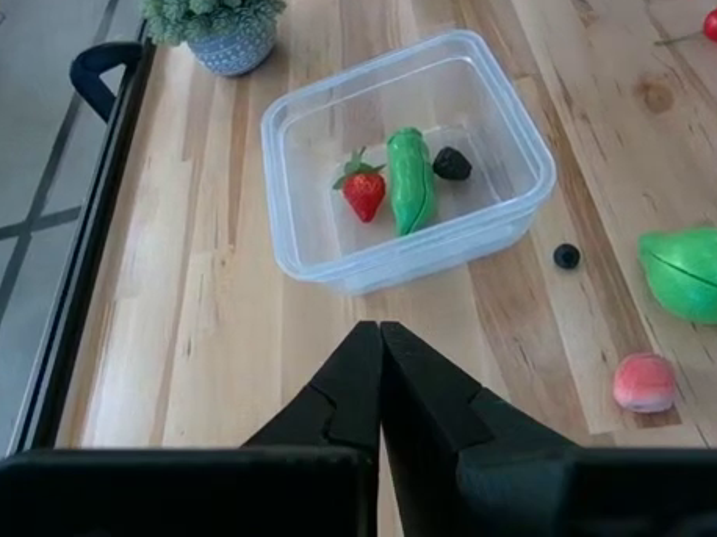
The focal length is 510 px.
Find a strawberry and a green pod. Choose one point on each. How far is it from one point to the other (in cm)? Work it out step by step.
Strawberry: pixel (362, 183), depth ≈ 36.6 cm
Green pod: pixel (410, 174), depth ≈ 35.2 cm
Offset across the image ≈ 3.3 cm
Depth offset = 36.6 − 35.2 = 1.4 cm
Distance = √(offset across the image² + depth offset²) = √(3.3² + 1.4²) = 3.6 cm
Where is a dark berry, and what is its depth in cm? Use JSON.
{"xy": [453, 168], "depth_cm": 36.0}
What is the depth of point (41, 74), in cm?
291.6
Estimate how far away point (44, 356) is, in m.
0.40
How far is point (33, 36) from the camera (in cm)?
324.4
